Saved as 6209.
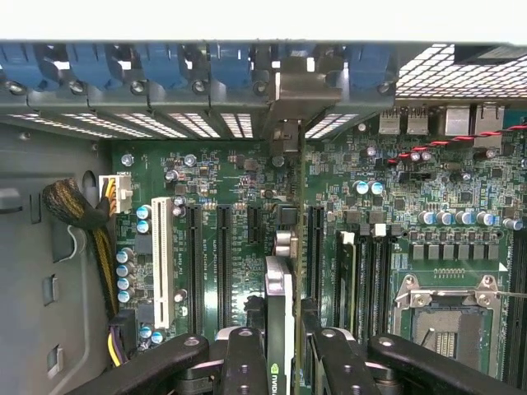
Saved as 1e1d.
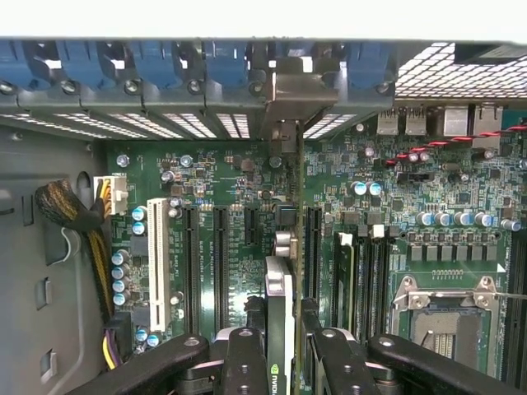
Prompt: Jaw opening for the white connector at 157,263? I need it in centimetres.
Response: 1.3 centimetres

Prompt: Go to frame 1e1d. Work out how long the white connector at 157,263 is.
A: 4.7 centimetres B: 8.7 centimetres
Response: B

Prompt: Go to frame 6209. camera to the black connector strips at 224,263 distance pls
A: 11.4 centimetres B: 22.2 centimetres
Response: B

